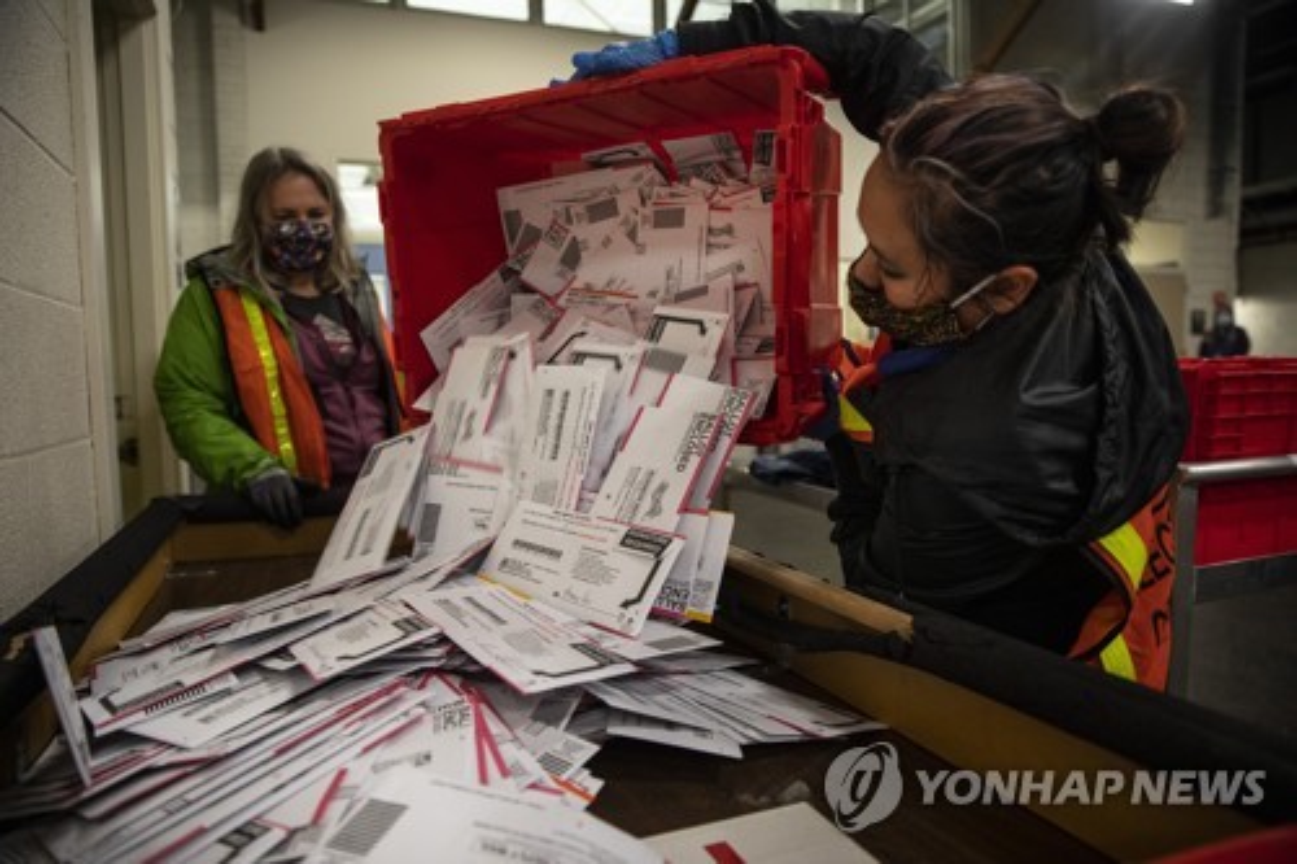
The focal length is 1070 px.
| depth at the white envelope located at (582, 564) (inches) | 47 |
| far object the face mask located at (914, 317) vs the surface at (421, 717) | face mask located at (914, 317) |
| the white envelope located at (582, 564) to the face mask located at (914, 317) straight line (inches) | 18 |
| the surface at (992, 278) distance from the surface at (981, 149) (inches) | 5 |
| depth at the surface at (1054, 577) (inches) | 47 |
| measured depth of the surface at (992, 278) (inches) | 44 |
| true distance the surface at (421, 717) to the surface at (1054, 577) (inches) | 27 |
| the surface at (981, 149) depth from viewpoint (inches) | 42 |
